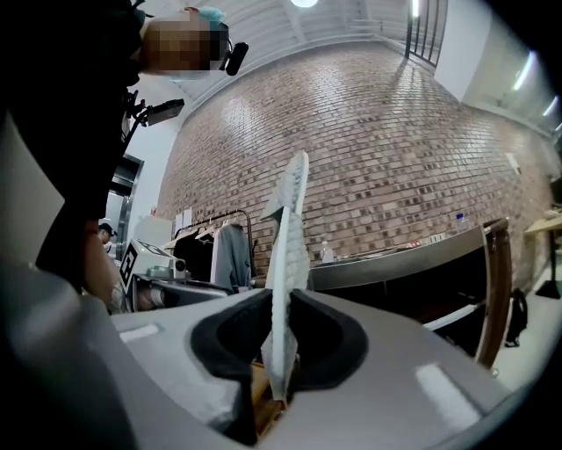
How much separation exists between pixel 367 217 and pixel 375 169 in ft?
1.296

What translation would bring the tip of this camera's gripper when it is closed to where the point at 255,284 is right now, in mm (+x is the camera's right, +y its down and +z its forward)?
(-109, 202, 433)

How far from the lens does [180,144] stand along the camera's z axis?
233.4cm

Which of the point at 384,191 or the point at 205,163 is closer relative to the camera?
the point at 384,191

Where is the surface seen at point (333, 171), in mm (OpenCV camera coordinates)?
(397, -421, 968)

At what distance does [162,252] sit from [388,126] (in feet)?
5.397

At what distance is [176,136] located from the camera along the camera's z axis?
2.599 metres

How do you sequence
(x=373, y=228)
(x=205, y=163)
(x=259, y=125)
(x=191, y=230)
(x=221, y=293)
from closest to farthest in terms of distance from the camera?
(x=221, y=293)
(x=373, y=228)
(x=191, y=230)
(x=259, y=125)
(x=205, y=163)

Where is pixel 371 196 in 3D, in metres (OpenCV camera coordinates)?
(0.628, -0.205, 0.835)

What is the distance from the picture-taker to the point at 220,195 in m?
1.378

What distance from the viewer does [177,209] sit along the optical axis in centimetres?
172.4

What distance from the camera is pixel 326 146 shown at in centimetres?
102.9

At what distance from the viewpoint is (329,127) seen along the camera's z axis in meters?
1.050

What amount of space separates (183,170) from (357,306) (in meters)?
2.736

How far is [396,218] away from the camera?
746 millimetres

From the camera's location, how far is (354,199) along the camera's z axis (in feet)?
2.874

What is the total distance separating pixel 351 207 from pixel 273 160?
2.720ft

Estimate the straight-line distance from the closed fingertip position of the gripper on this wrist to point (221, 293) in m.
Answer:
0.070

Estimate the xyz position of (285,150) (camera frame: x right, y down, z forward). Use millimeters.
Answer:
(29, -711, 1170)

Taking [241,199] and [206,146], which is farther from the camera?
[206,146]

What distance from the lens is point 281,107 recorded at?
1.340m

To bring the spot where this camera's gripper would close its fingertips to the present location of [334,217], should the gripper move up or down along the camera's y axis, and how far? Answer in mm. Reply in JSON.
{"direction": "up", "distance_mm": 108}

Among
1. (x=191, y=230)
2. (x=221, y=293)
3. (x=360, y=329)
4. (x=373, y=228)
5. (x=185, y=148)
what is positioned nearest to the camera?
(x=360, y=329)

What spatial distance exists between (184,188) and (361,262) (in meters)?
2.343

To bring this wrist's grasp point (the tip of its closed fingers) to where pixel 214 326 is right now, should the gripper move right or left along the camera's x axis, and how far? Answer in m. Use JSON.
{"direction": "left", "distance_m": 0.025}

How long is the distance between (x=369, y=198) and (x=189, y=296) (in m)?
1.050
